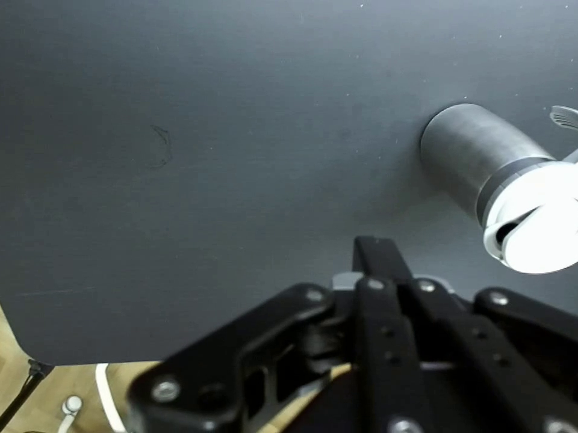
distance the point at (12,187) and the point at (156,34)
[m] 0.297m
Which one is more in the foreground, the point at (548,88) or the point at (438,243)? the point at (548,88)
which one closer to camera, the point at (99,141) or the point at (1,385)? the point at (99,141)
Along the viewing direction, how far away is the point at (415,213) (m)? 0.588m
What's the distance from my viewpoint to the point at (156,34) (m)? 0.515m
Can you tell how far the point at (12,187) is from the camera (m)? 0.609m
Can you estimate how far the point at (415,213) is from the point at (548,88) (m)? 0.212m
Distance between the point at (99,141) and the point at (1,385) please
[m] 1.756m
